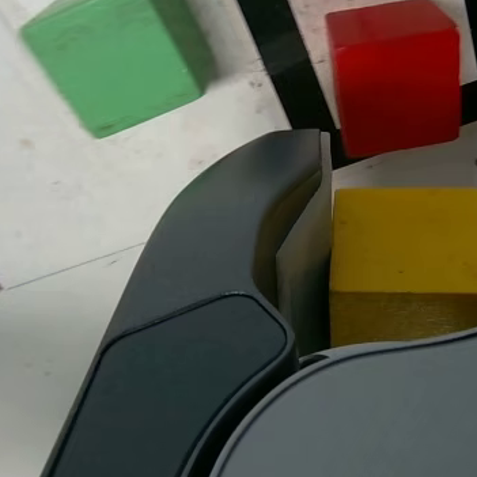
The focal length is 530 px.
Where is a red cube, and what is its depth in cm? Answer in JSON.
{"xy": [394, 75], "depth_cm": 17.1}
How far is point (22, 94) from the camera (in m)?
0.204
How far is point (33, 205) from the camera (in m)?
0.232
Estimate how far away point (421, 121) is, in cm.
18.1
